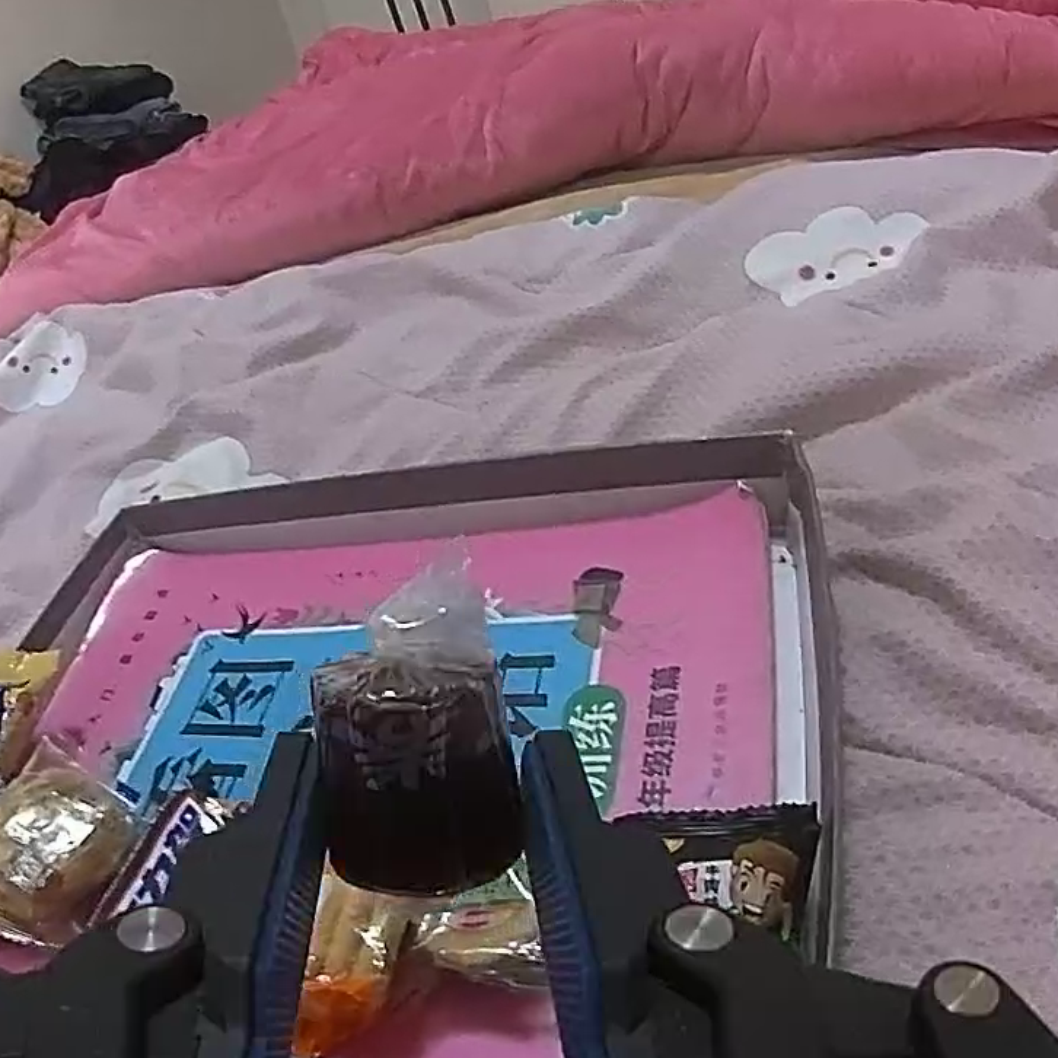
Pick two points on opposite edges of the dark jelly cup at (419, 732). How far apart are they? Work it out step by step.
Actual span ≈ 2.4 cm
Edges: (319, 748), (506, 719)
Span in pixels = √((506 − 319)² + (748 − 719)²) = 189 px
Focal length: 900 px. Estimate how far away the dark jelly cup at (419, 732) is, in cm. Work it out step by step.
Depth = focal length × actual span / span in pixels = 900 × 2.4 / 189 = 11.4 cm
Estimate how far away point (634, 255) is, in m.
0.482
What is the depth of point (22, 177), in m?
1.739
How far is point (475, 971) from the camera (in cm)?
19.3
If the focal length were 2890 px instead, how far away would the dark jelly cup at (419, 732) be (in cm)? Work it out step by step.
Depth = focal length × actual span / span in pixels = 2890 × 2.4 / 189 = 36.7 cm
